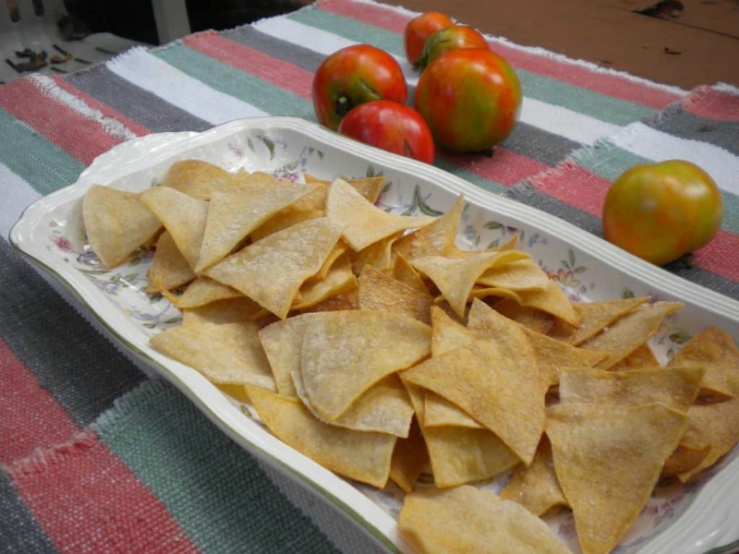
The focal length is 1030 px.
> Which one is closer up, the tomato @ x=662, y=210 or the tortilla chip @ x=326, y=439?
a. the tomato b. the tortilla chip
b. the tortilla chip
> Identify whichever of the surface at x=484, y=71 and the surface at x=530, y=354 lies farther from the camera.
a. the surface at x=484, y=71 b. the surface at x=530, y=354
a. the surface at x=484, y=71
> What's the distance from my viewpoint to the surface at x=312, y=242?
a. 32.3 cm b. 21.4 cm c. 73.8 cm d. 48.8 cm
d. 48.8 cm
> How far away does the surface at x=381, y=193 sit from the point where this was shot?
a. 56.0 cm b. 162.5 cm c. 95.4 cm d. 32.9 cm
a. 56.0 cm
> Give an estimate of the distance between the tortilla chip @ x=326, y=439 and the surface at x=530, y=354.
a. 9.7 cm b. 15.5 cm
a. 9.7 cm
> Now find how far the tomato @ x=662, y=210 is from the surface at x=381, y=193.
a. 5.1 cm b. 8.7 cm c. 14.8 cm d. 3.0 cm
c. 14.8 cm
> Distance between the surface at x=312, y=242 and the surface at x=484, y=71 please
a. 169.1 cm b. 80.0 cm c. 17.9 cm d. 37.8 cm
c. 17.9 cm
